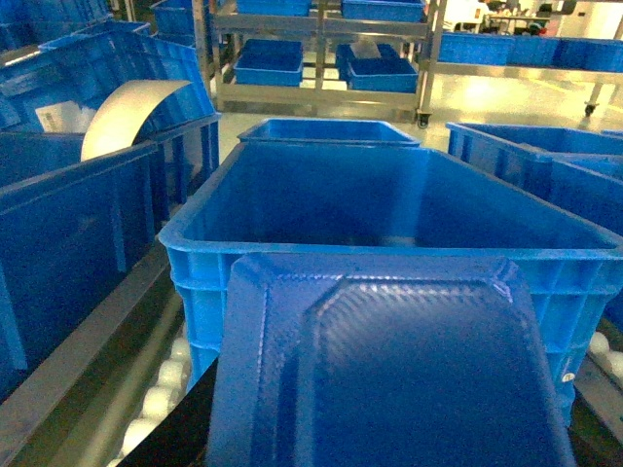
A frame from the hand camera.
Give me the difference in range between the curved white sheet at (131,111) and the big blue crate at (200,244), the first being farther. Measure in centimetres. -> Something like 32.3 centimetres.
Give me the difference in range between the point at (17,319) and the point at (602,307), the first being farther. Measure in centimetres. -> Something like 4.9 centimetres.
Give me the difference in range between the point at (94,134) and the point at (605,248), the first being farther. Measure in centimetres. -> Something like 27.5 centimetres.
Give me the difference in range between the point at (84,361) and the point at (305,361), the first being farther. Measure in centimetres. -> Something like 27.3 centimetres.
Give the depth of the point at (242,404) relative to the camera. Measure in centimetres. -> 7.0 centimetres or so.
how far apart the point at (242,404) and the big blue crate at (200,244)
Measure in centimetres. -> My estimate is 17.6 centimetres.
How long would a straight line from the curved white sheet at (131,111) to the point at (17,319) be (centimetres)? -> Somewhere around 34.0 centimetres.
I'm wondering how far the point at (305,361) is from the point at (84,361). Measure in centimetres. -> Just about 35.2 centimetres.
